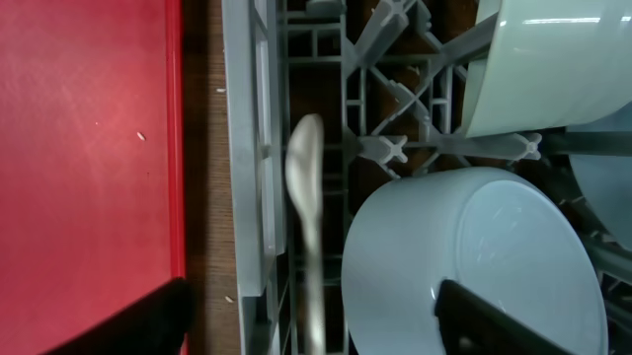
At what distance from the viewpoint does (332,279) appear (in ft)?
0.705

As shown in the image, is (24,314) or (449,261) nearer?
(449,261)

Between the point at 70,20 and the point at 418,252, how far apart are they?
0.246 meters

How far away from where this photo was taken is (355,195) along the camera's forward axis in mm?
210

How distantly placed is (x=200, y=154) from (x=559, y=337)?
20.8 cm

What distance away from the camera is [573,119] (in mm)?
114

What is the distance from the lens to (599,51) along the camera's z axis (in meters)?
0.090

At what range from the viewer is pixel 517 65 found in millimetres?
93

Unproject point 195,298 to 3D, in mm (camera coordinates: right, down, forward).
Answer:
(-86, 89, 233)

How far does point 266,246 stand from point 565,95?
118mm

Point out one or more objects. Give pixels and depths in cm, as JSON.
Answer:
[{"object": "light-blue dish", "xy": [474, 266], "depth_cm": 11.3}, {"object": "grey dishwasher rack", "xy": [247, 117], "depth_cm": 11.3}]

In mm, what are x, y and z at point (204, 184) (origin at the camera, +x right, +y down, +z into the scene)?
(-74, 6, 218)

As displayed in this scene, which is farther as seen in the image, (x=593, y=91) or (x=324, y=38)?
(x=324, y=38)

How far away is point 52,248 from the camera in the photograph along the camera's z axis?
0.222 m

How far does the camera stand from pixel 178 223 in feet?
0.693

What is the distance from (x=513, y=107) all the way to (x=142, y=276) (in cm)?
24.0

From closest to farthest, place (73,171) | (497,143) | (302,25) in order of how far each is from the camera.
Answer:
(497,143), (302,25), (73,171)

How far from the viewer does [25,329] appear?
9.04 inches
